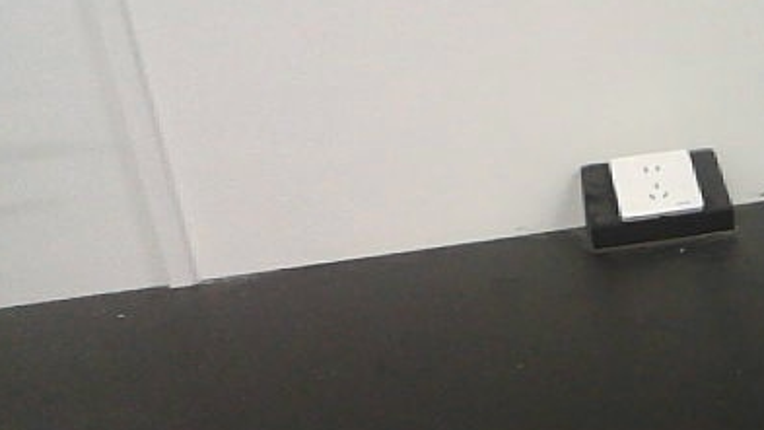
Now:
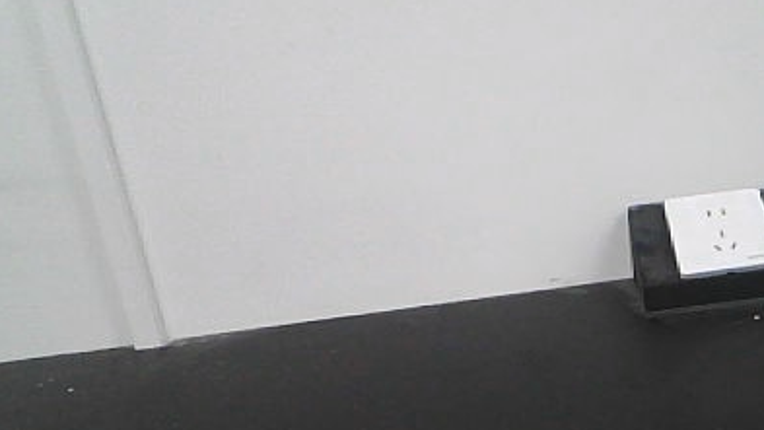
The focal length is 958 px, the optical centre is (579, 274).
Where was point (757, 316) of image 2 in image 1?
[683, 249]
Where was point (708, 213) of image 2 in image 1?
[645, 169]
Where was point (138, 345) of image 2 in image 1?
[174, 284]
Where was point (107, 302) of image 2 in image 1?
[148, 248]
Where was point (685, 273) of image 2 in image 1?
[626, 217]
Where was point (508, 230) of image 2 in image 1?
[481, 186]
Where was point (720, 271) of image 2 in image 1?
[654, 215]
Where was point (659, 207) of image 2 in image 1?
[606, 165]
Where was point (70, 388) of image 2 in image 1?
[122, 315]
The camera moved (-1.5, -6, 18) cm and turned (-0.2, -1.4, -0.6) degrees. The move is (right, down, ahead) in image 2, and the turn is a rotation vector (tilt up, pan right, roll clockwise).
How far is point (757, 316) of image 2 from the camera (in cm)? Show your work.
Match in image 1: (683, 249)
Lens distortion: small
Without the rotation = (683, 249) rotated by (0.2, 1.4, 0.6) degrees = (707, 247)
Parallax in y = 247 - 316 = -69 px
Pixels from centre = 247 - 274 = -27 px
Depth = (focal length · move down - pixels from centre · move ahead) / parallax = (958 · (-6) - (-27) · 18) / (-69) = (-5748 - (-486)) / (-69) = -5262 / (-69) = 76.3 cm
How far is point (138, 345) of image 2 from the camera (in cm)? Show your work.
Match in image 1: (174, 284)
Lens distortion: small
Without the rotation = (174, 284) rotated by (0.2, 1.4, 0.6) degrees = (201, 276)
Parallax in y = 276 - 345 = -69 px
Pixels from centre = 276 - 274 = 2 px
Depth = (focal length · move down - pixels from centre · move ahead) / parallax = (958 · (-6) - 2 · 18) / (-69) = (-5748 - 36) / (-69) = -5784 / (-69) = 83.8 cm
